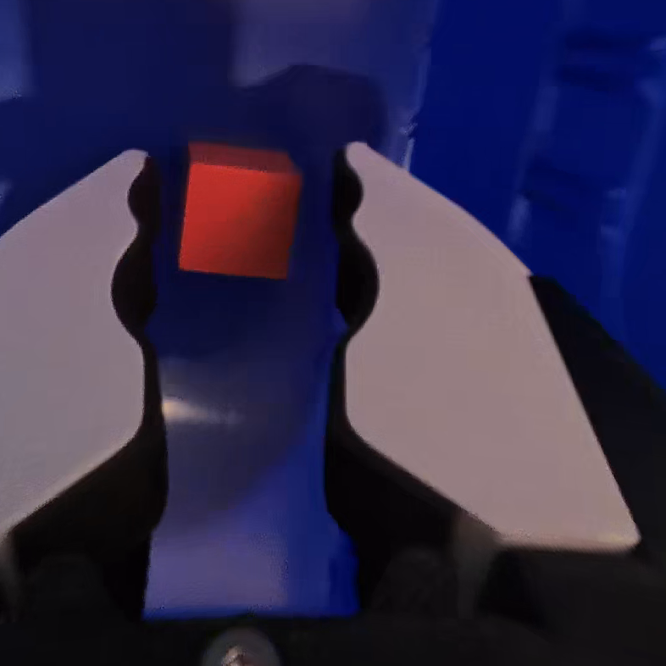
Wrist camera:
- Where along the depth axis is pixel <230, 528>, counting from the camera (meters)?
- I'd say 0.221 meters.
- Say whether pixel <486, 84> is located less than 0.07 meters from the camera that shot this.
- no
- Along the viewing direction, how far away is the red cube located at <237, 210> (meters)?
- Somewhere near 0.148 meters.
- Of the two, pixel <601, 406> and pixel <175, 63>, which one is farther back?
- Pixel <175, 63>, by depth.
